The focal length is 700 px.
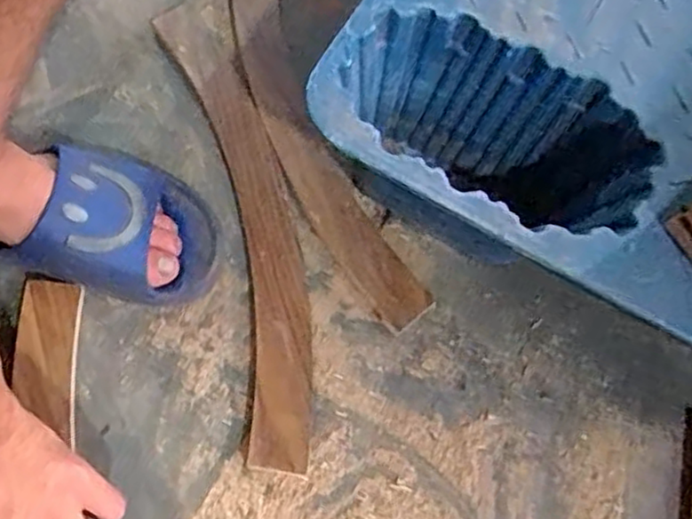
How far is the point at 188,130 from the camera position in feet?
2.078

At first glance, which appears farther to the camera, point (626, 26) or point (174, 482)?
point (626, 26)

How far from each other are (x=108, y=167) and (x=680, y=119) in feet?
1.446

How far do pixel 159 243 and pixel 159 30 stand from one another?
0.239 m

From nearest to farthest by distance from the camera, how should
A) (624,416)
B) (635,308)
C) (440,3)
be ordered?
1. (635,308)
2. (440,3)
3. (624,416)

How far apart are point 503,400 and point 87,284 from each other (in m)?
0.349

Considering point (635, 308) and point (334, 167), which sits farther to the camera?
point (334, 167)

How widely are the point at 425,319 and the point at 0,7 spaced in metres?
0.396

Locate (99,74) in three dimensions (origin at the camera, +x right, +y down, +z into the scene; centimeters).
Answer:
(-23.6, -17.8, 64.6)

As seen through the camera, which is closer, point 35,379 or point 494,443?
point 35,379

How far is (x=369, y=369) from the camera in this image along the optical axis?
58.2cm

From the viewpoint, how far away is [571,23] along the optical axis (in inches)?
22.24

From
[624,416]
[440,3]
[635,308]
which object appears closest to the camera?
[635,308]

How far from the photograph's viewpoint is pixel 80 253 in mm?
518

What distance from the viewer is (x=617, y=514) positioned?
1.865 ft

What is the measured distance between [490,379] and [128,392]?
11.52 inches

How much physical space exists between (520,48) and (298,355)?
0.293 meters

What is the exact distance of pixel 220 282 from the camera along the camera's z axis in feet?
1.920

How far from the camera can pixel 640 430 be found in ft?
1.956

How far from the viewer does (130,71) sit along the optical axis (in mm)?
649

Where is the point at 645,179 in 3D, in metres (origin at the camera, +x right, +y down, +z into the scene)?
(0.209, -0.057, 0.526)

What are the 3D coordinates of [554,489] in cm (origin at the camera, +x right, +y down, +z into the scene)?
(15.7, 17.6, 56.7)

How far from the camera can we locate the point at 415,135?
2.079ft
